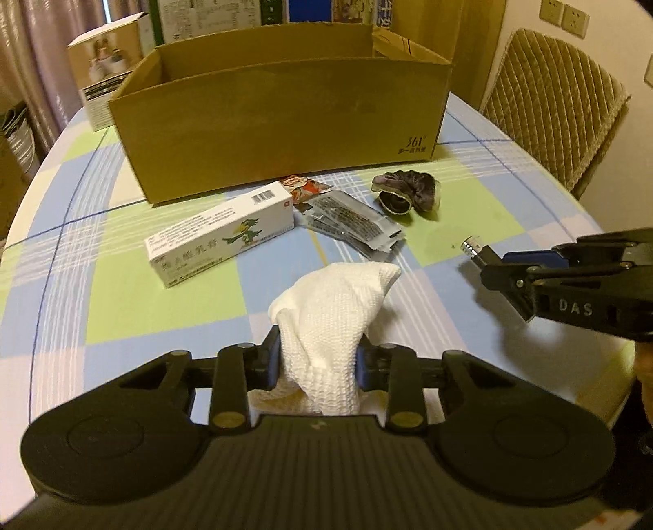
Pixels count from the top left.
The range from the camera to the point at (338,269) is 16.3 cm.
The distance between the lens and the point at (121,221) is 28.4 cm.
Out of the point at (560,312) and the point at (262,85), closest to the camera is the point at (560,312).
